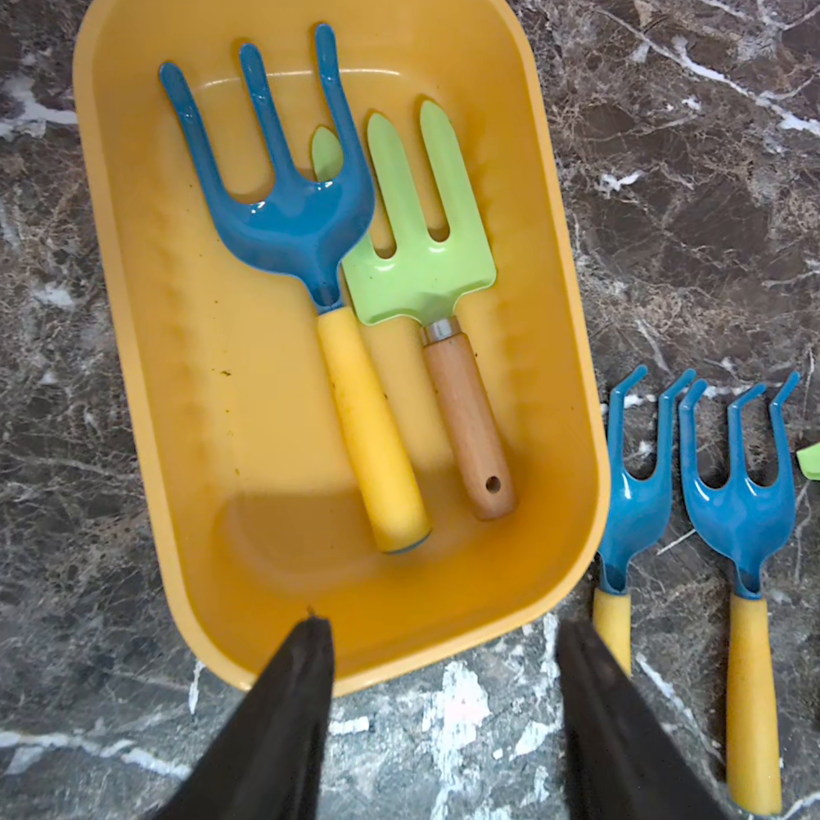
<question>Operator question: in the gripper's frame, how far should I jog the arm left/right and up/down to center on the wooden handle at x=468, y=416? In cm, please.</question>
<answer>Right: 1.0 cm; down: 5.3 cm.</answer>
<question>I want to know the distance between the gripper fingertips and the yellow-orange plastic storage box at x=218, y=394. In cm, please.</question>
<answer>17.4 cm.</answer>
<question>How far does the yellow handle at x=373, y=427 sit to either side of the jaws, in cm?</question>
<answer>Left: 3.2 cm.</answer>
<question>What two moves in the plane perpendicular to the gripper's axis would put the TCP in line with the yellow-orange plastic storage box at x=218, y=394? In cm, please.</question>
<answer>Left: 9.8 cm; down: 3.9 cm.</answer>
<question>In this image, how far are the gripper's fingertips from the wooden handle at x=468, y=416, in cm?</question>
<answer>15.4 cm.</answer>
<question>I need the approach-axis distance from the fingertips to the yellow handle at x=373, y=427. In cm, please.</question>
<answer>13.3 cm.</answer>
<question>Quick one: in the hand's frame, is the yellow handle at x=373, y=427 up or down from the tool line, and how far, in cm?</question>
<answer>Down: 5.1 cm.</answer>
